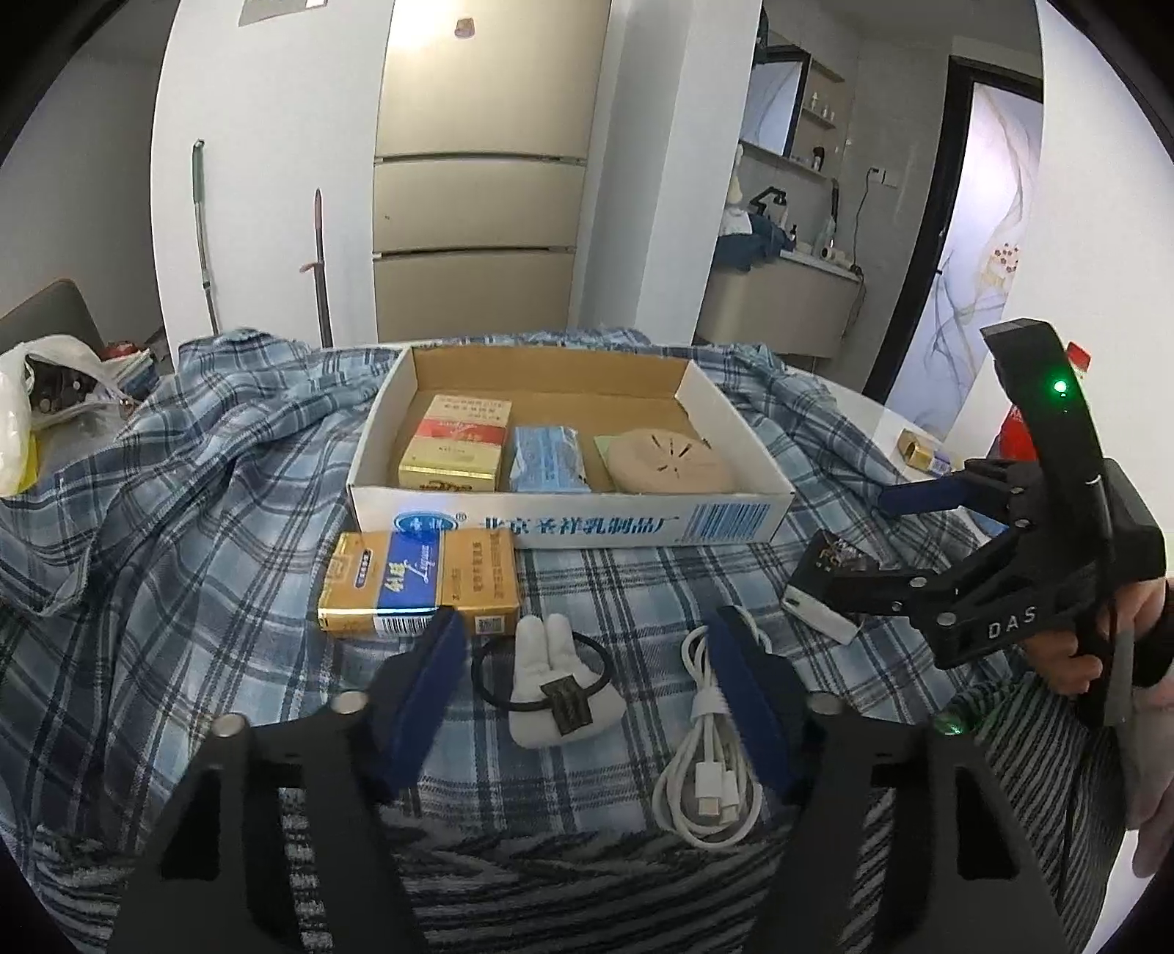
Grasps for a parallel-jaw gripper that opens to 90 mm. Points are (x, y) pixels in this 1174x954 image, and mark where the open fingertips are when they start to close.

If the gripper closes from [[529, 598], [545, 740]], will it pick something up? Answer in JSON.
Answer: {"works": false, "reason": "finger_hits_object"}

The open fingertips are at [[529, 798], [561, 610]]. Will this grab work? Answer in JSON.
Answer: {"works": true}

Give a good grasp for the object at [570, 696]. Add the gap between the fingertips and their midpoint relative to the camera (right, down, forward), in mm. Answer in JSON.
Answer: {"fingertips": [[463, 725], [631, 657]], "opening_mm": 76, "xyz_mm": [-14, 78, 167]}

